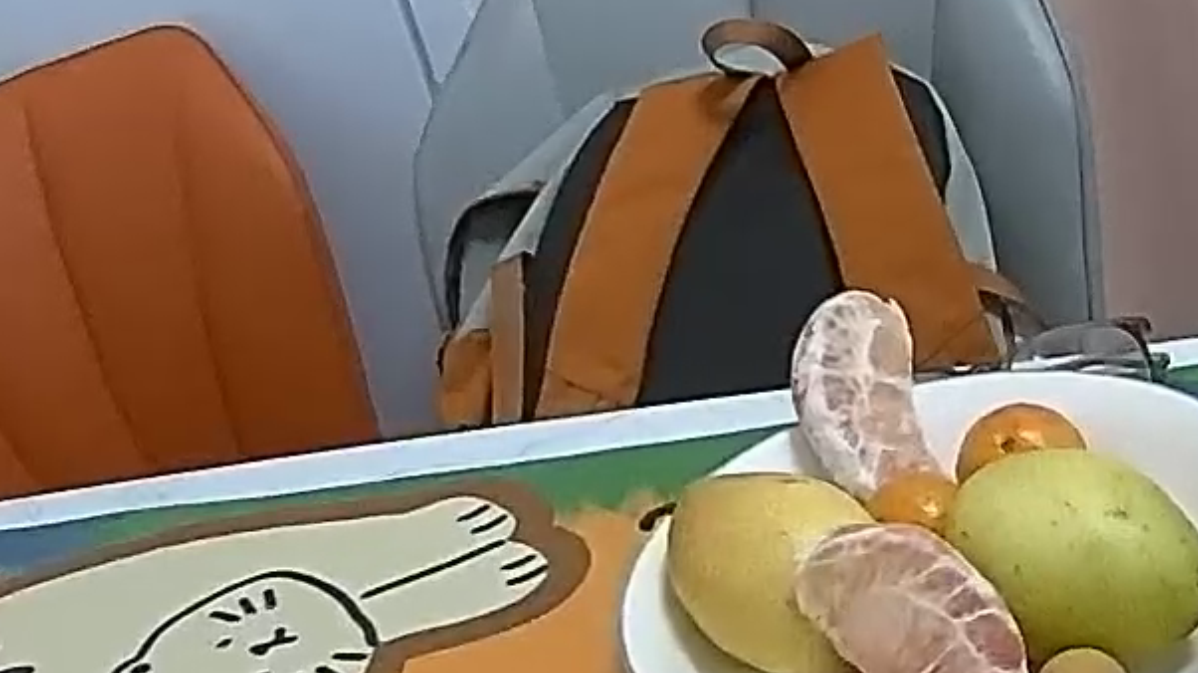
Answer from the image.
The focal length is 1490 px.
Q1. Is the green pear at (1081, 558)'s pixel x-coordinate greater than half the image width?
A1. Yes

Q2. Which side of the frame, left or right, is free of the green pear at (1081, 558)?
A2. Left

